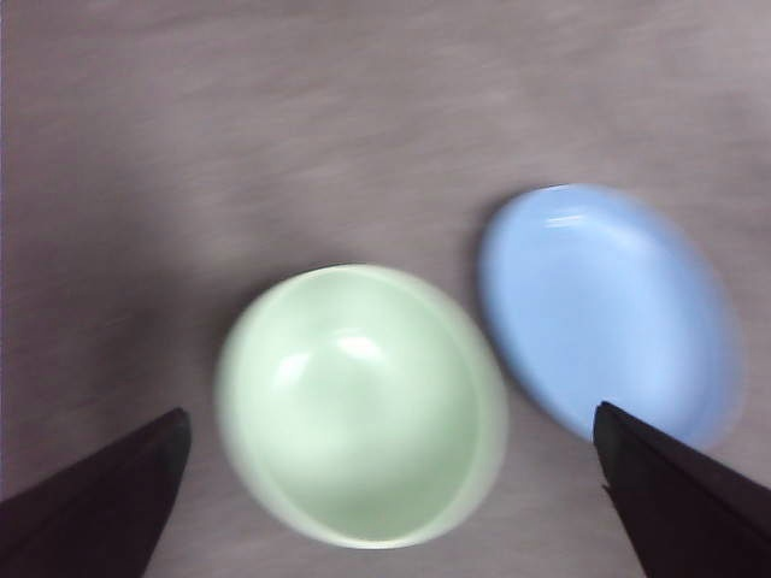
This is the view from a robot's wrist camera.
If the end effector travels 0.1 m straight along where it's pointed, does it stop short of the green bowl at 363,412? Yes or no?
yes
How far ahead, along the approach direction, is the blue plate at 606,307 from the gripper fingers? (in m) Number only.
0.267
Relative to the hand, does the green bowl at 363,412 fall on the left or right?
left
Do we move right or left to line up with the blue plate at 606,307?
right
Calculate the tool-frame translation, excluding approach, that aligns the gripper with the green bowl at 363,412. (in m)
left by 0.019, down by 0.100
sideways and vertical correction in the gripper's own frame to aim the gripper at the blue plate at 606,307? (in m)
right by 0.154, down by 0.082
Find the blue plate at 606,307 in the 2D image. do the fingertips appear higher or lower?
lower
